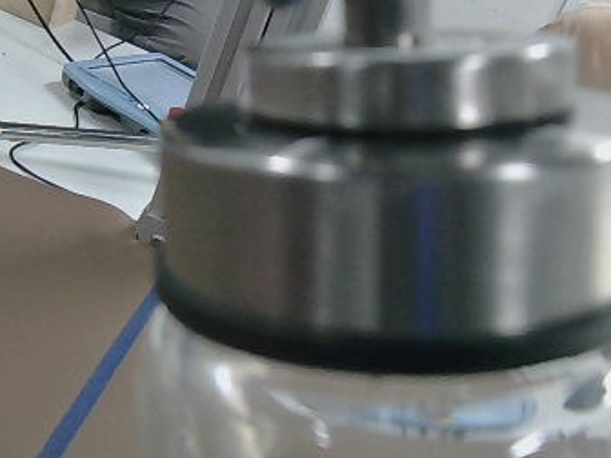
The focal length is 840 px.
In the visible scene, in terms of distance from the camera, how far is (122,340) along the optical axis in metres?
0.488

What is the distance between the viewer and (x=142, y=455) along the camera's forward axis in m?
0.420

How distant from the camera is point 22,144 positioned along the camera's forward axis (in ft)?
2.834

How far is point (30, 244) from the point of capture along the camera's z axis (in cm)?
53.8

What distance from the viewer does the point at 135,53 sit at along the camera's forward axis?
3.859 feet

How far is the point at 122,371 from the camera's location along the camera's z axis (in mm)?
469

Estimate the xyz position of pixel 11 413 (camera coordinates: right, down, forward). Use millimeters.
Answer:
(-143, 90, 411)

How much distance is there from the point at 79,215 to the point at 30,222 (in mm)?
39

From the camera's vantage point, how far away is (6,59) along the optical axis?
1046 mm

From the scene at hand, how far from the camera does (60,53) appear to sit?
112.6cm

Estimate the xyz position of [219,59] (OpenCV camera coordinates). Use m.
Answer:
(-0.054, -0.106, 0.525)

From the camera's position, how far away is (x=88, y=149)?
35.66 inches

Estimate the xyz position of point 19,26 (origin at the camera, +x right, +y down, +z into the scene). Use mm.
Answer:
(-389, -276, 1154)
